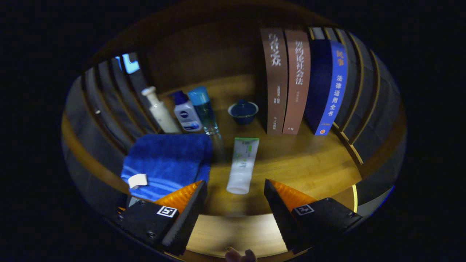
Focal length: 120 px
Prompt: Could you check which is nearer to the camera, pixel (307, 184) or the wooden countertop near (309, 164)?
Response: pixel (307, 184)

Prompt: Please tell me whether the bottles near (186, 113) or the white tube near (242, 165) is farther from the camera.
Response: bottles

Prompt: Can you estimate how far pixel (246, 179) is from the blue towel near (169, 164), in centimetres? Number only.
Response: 13.3

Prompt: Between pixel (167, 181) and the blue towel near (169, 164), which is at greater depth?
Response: blue towel near (169, 164)

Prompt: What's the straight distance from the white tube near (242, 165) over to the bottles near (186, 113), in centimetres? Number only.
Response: 19.7

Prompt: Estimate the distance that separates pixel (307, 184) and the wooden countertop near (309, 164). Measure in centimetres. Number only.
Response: 5.1

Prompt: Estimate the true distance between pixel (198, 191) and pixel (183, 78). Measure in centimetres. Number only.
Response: 35.6

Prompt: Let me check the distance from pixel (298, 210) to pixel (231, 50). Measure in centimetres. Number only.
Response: 37.7

